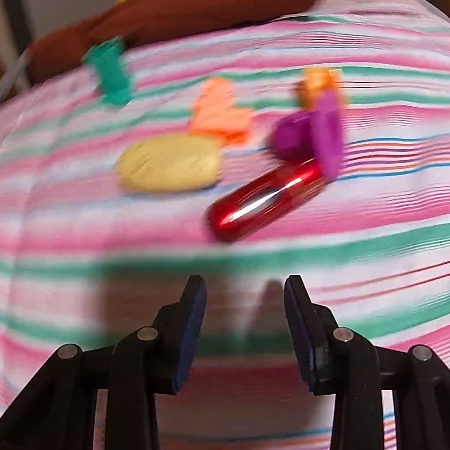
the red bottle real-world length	7.0 cm
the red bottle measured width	2.5 cm
